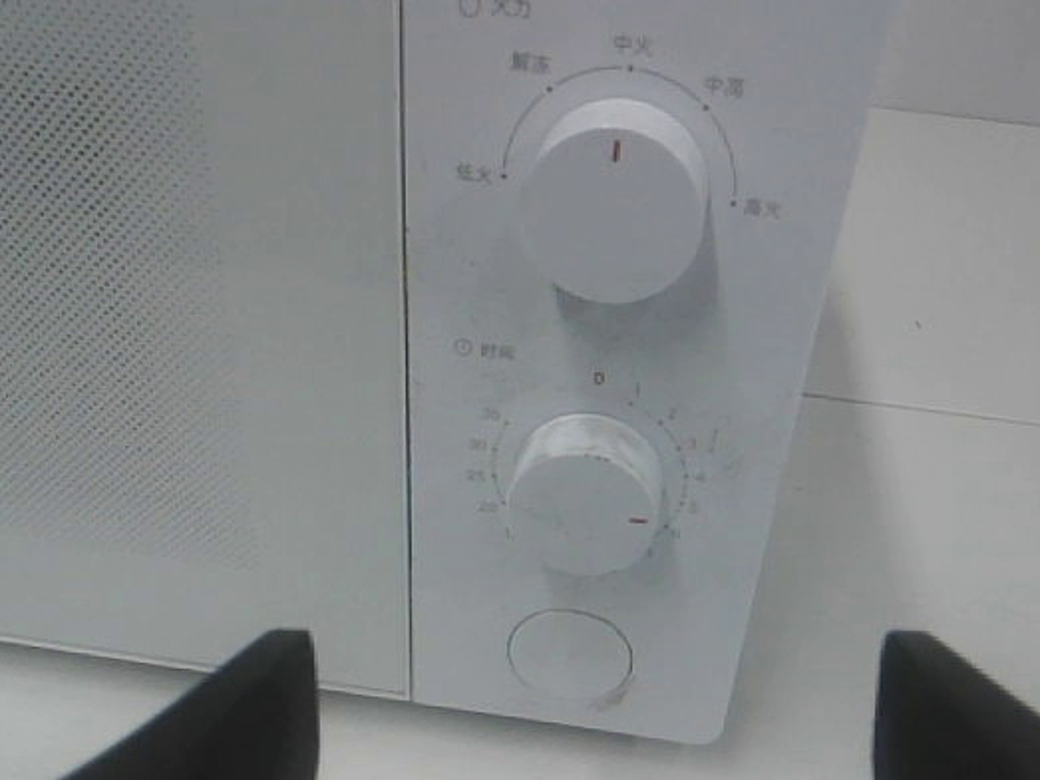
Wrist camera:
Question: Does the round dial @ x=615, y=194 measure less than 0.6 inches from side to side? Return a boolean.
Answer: False

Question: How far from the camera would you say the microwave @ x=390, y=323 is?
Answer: About 23 centimetres.

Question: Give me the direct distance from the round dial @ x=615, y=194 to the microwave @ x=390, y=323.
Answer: About 7 centimetres.

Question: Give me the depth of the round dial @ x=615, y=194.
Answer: About 19 centimetres.

